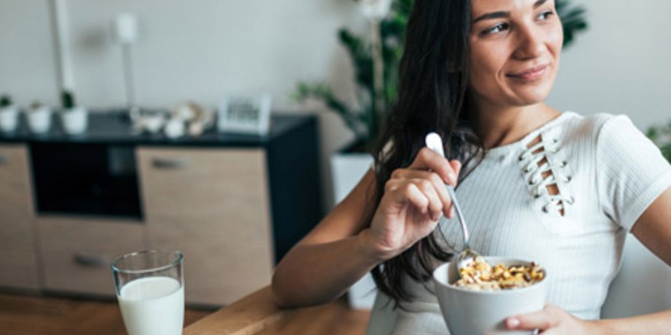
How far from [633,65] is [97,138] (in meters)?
1.92

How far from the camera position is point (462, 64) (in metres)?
1.34

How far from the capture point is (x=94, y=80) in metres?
3.68

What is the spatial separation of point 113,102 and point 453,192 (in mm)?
2753

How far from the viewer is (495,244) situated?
1.32m

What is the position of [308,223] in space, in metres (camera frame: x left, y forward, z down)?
(0.10, 3.29, 0.21)

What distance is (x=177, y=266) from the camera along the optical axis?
1.26 metres

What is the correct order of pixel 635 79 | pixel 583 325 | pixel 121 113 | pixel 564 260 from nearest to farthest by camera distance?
pixel 583 325
pixel 564 260
pixel 635 79
pixel 121 113

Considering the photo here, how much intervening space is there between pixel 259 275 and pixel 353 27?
0.98 metres

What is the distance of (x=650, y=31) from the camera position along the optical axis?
287 centimetres

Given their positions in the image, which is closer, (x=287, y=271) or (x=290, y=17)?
(x=287, y=271)

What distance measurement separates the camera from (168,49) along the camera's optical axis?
3.52 meters

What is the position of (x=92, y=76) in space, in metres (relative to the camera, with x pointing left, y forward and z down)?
(1.02, 3.68, -0.38)

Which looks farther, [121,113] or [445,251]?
[121,113]

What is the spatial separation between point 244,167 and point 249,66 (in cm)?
59

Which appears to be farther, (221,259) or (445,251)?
(221,259)

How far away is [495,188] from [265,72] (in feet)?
7.00

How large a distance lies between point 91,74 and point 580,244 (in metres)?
2.82

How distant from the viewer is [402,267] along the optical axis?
138 centimetres

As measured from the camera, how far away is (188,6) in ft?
11.3

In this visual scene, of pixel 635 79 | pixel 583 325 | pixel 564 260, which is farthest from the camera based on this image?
pixel 635 79

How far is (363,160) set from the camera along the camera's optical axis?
2890 millimetres

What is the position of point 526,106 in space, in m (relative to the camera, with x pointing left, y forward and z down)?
(-0.31, 1.40, -0.10)
